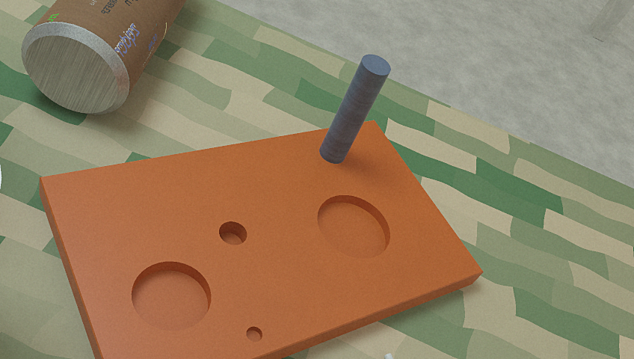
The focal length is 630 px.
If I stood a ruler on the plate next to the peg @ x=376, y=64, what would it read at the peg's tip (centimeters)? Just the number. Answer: 6
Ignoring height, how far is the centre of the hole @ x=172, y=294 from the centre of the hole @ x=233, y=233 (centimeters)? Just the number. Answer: 4
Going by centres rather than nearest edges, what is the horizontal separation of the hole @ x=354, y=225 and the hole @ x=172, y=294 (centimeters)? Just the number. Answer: 10
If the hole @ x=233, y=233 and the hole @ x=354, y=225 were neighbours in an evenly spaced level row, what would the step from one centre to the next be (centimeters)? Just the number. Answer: 6
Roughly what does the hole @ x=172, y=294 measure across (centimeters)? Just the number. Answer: 3
